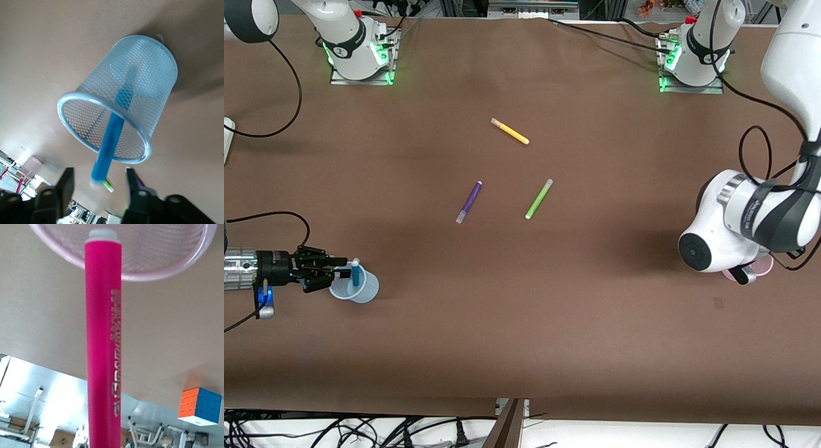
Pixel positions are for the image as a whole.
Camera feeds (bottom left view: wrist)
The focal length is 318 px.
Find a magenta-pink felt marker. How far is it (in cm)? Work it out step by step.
Pixel: (104, 365)
Opposite edges: (87, 377), (120, 377)
Size in the image = 120 − 87 = 33 px
True size ≈ 1.4 cm
Depth = focal length × true size ÷ size in the image = 318 × 1.4 ÷ 33 = 13.5 cm
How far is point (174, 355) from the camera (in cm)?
52.3
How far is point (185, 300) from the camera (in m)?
0.36
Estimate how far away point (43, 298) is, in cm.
43.2
